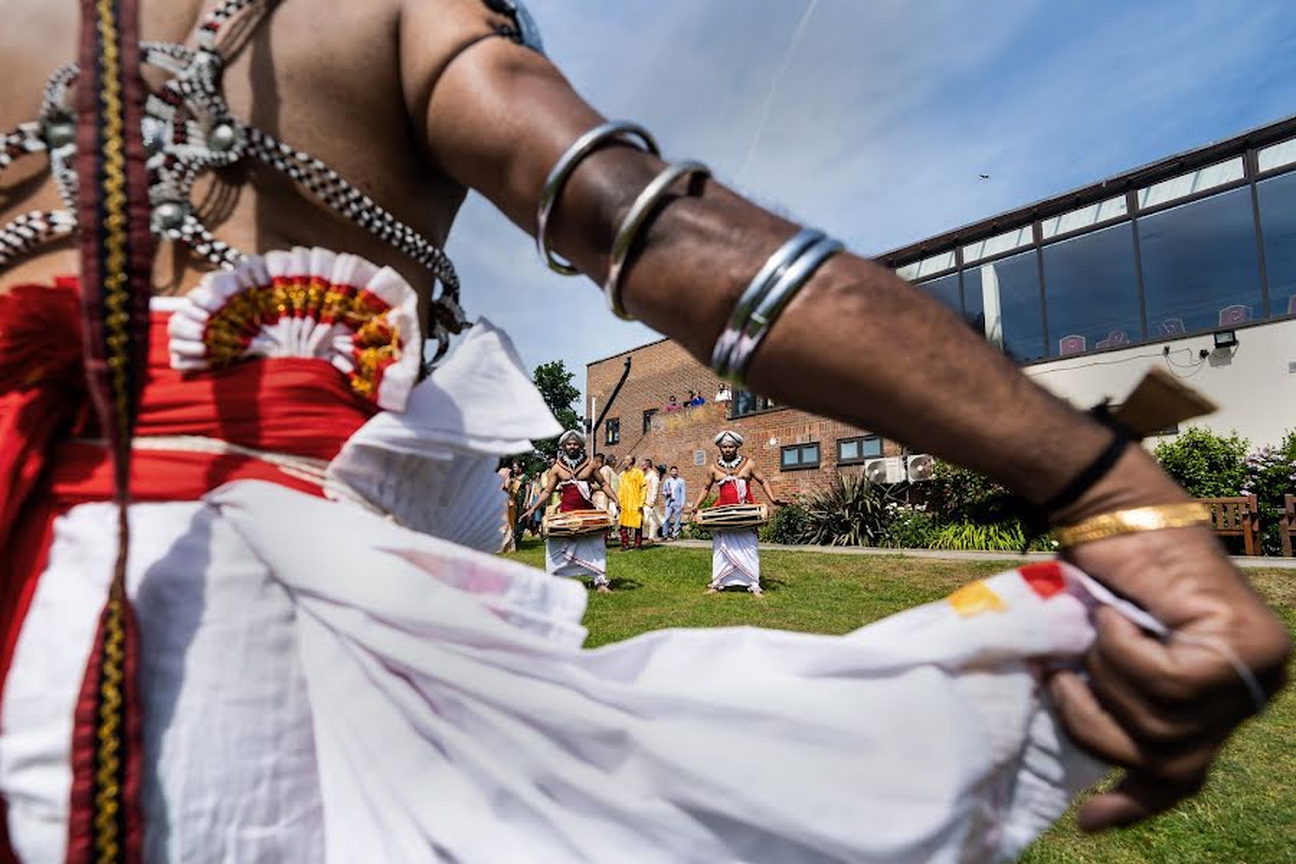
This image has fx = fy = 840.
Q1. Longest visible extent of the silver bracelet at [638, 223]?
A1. about 0.071 m

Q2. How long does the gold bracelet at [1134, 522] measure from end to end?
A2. about 0.071 m

